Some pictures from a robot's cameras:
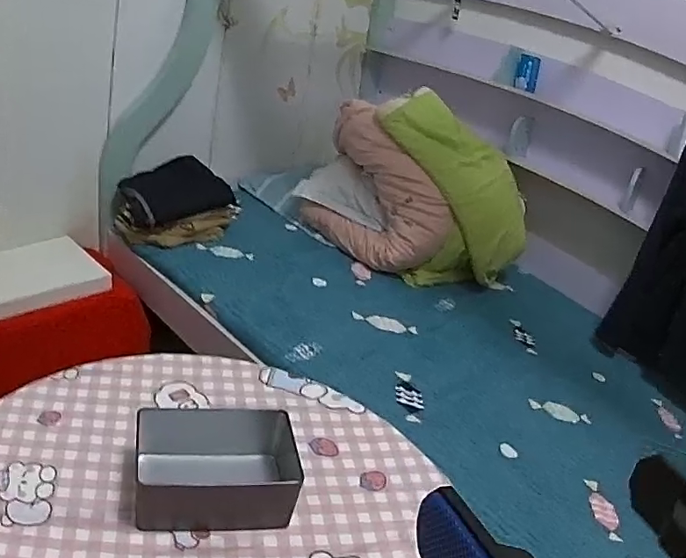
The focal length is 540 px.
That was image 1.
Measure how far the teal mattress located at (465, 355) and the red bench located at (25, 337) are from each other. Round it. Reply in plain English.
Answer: Around 111 centimeters.
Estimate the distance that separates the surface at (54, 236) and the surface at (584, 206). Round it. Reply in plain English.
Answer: Approximately 175 centimeters.
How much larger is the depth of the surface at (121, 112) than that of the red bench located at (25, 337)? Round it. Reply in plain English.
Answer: Just about 32 centimeters.
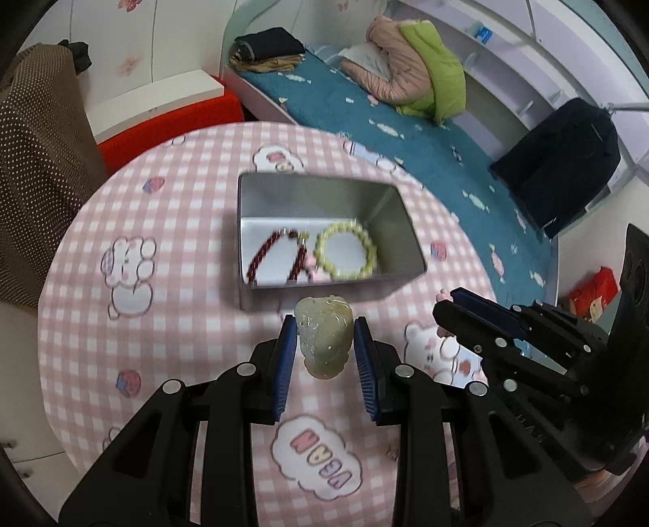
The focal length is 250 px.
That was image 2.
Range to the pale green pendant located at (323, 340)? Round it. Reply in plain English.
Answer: Depth: 12 centimeters.
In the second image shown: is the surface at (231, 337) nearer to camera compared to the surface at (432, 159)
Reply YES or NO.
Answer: YES
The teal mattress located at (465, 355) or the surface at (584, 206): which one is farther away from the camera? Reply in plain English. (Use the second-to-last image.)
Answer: My answer is the surface at (584, 206).
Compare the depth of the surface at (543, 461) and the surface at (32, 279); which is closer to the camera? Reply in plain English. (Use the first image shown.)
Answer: Looks like the surface at (543, 461).
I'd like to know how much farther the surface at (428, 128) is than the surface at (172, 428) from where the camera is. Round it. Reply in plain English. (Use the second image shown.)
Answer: I'd say 107 centimeters.
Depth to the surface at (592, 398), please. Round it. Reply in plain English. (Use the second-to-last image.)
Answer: It's about 130 centimeters away.
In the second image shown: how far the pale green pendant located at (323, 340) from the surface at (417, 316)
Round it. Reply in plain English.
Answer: About 16 centimeters apart.
